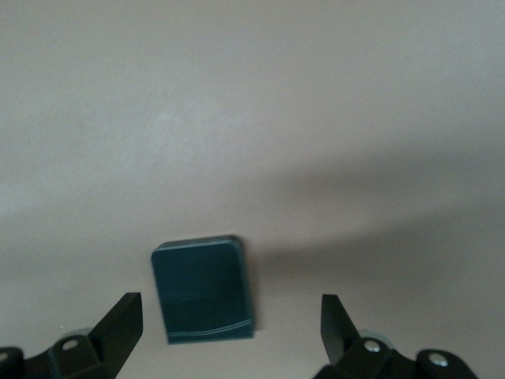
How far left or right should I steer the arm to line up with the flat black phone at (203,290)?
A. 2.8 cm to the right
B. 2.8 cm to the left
B. 2.8 cm to the left
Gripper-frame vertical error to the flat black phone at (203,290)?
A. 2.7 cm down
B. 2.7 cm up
A. 2.7 cm down
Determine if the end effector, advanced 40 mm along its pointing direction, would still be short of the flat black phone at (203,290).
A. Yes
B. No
A. Yes
